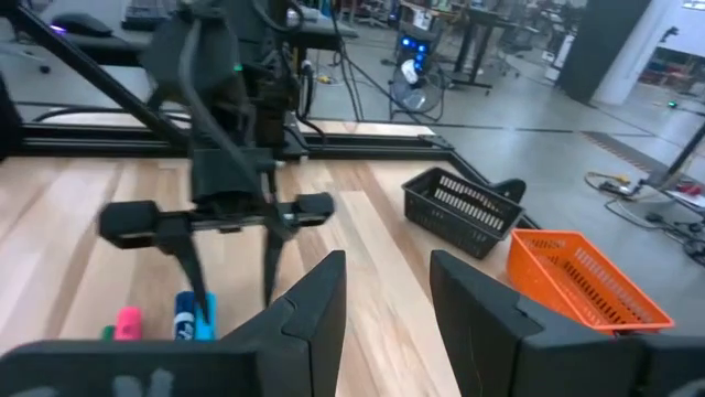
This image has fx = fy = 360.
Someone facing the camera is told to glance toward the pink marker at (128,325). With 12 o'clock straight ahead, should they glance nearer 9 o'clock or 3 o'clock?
3 o'clock
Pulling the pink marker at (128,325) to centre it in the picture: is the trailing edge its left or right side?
left
